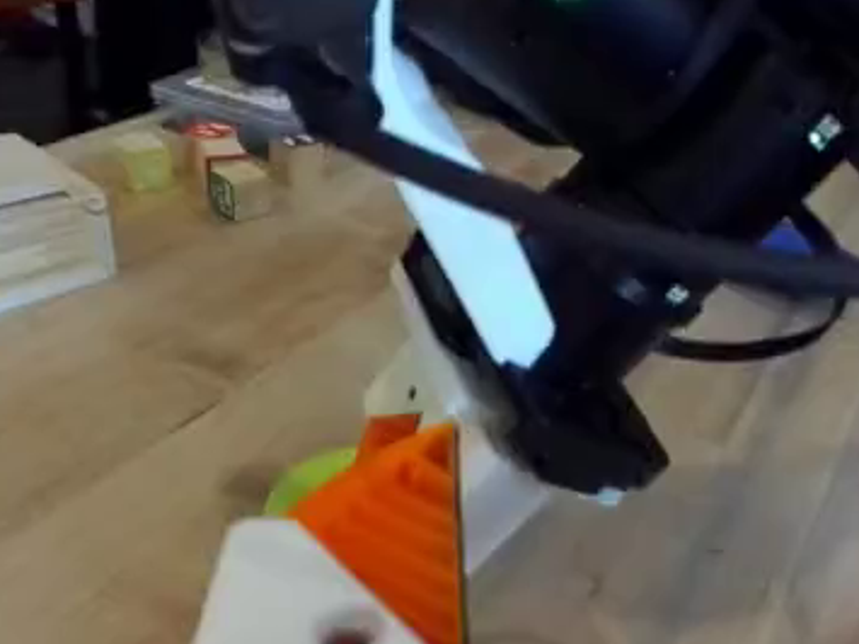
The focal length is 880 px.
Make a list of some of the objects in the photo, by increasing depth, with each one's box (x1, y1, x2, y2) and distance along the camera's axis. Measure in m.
1. wooden alphabet block: [208, 160, 276, 220], 0.589 m
2. wooden alphabet block: [114, 131, 174, 191], 0.611 m
3. wooden alphabet block: [186, 123, 249, 177], 0.625 m
4. wooden alphabet block: [269, 136, 327, 194], 0.650 m

